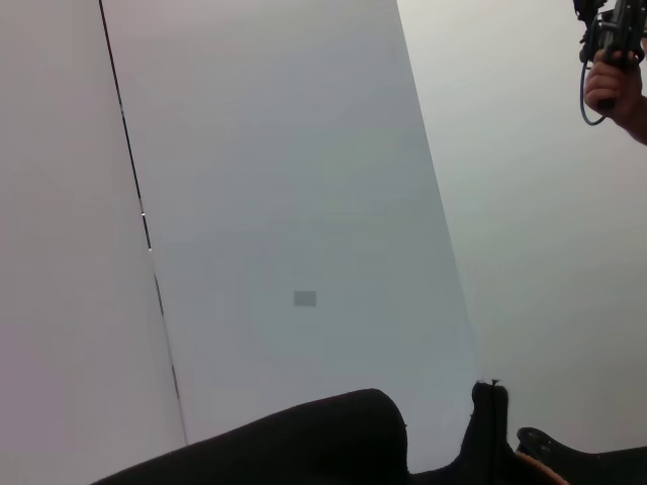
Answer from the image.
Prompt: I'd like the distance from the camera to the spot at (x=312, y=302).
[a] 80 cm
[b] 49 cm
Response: [a] 80 cm

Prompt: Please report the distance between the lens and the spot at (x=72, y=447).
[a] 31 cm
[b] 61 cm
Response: [b] 61 cm

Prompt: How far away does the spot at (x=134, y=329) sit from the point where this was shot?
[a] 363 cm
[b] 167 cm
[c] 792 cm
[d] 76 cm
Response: [d] 76 cm

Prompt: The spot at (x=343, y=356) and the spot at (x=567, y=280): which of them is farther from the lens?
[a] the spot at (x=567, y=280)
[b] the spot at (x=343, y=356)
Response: [a] the spot at (x=567, y=280)

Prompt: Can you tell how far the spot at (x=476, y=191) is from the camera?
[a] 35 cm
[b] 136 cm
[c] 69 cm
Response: [b] 136 cm

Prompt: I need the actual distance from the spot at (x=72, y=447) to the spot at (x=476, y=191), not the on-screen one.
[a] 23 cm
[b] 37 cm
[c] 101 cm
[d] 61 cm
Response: [c] 101 cm

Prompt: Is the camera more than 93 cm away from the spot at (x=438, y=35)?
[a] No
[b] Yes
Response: [b] Yes

